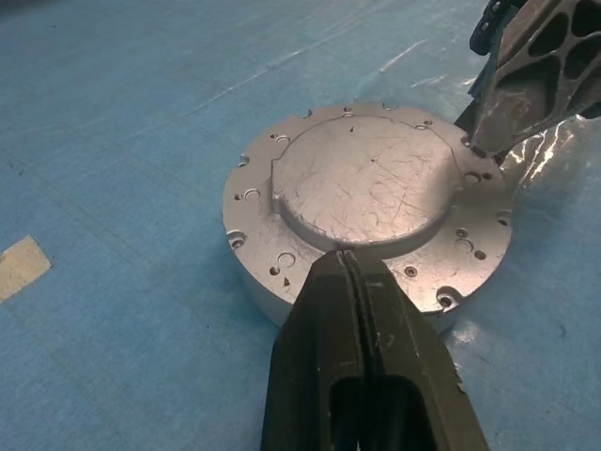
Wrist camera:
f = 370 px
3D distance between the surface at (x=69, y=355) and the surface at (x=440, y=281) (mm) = 127
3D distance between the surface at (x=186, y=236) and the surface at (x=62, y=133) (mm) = 118
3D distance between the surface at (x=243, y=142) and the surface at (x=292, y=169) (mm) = 92
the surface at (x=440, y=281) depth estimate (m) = 0.103
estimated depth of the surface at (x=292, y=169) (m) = 0.121
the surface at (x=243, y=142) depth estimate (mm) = 203
